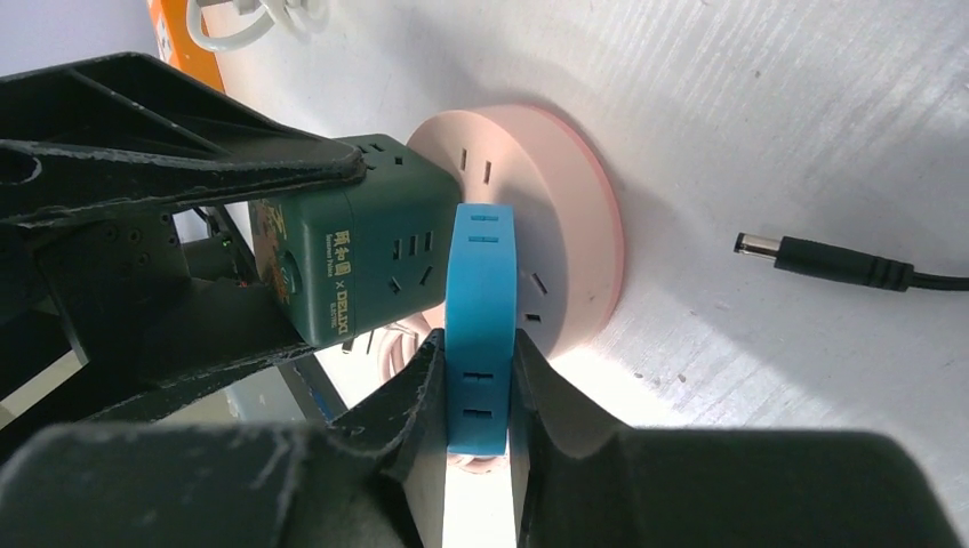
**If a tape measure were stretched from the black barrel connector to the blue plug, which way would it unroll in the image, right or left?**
left

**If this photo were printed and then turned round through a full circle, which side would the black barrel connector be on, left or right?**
right

